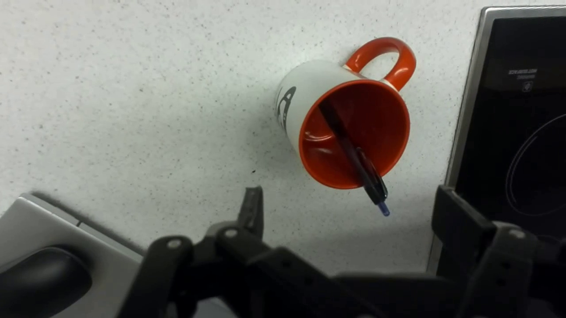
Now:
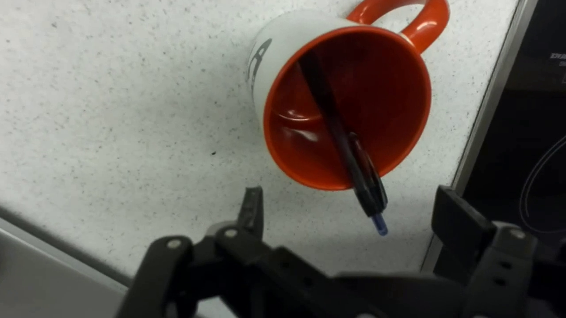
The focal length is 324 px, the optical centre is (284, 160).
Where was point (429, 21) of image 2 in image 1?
[403, 68]
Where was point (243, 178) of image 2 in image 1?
[277, 189]
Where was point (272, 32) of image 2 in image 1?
[293, 80]
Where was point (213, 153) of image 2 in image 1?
[253, 172]
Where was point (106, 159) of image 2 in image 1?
[174, 182]
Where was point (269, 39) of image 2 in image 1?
[294, 87]
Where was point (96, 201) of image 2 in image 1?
[167, 216]
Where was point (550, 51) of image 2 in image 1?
[509, 68]
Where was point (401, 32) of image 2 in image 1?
[384, 79]
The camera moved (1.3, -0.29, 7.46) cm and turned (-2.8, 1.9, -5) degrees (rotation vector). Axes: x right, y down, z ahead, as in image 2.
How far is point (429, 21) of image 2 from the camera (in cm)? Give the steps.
In image 1: (403, 68)
Lens distortion: small
With the camera's turn undone = (403, 68) rotated by (2.8, -1.9, 5) degrees = (401, 62)
Disparity in y = 62 - 21 = 41 px
Pixels from centre = 62 - 160 = -98 px
Depth = (focal length * move down - pixels from centre * move ahead) / disparity = (324 * (-0.29) - (-98) * 7.46) / 41 = (-93.96 - (-731.08)) / 41 = 637.12 / 41 = 15.5 cm
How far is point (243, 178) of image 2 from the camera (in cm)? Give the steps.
In image 1: (277, 189)
Lens distortion: small
With the camera's turn undone = (277, 189) rotated by (2.8, -1.9, 5) degrees = (264, 172)
Disparity in x = 264 - 243 = 21 px
Pixels from centre = 264 - 284 = -20 px
Depth = (focal length * move right - pixels from centre * move ahead) / disparity = (324 * 1.3 - (-20) * 7.46) / 21 = (421.2 - (-149.2)) / 21 = 570.4 / 21 = 27.2 cm
